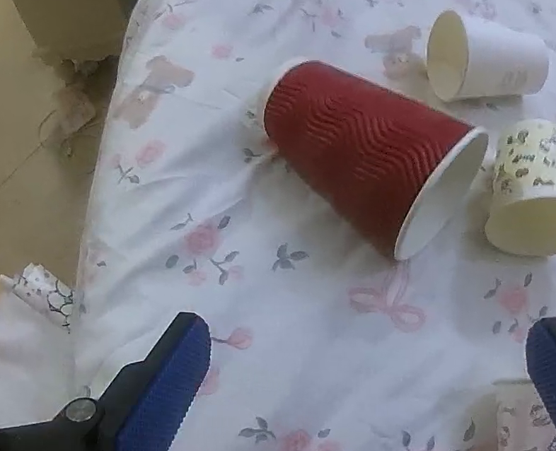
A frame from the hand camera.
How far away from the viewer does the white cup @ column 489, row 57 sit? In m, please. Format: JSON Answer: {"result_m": 0.262}
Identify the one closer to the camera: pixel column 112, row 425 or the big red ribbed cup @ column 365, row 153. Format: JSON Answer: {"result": "pixel column 112, row 425"}
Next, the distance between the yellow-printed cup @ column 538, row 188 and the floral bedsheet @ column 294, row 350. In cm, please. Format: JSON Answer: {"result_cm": 16.4}
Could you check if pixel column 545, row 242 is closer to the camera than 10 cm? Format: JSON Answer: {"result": false}
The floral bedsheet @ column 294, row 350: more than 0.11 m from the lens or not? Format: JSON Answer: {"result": true}
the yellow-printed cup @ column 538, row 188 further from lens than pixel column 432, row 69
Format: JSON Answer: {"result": false}
